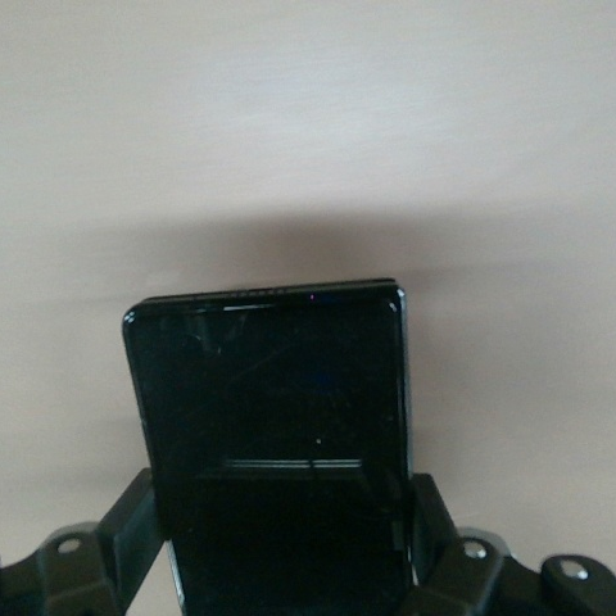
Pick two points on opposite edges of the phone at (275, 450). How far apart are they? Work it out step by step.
Actual size ≈ 7.1 cm
Opposite edges: (149, 455), (408, 446)
Apparent size = sqrt((408 - 149)^2 + (455 - 446)^2) = 259 px
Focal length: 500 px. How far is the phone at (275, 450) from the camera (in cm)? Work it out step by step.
Depth = focal length * actual size / apparent size = 500 * 7.1 / 259 = 13.7 cm
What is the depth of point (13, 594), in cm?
10.2
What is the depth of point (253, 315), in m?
0.124
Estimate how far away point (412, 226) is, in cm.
17.5
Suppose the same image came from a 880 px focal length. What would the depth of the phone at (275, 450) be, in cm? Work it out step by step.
Depth = focal length * actual size / apparent size = 880 * 7.1 / 259 = 24.1 cm
